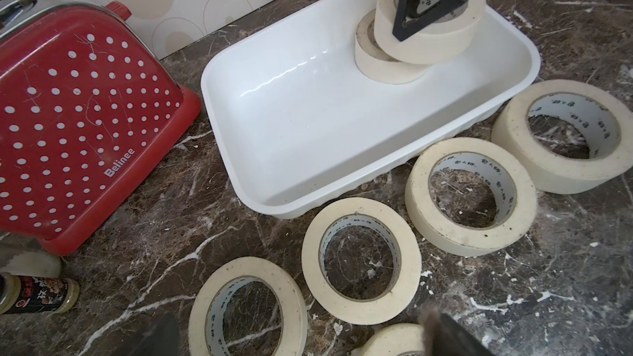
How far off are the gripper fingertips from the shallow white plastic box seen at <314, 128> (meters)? 0.294 metres
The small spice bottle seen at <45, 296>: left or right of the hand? left
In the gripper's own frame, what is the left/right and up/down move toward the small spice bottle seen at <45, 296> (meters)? 0.293 metres left, 0.158 metres down
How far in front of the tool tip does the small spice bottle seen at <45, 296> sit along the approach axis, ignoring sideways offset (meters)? 0.146 metres
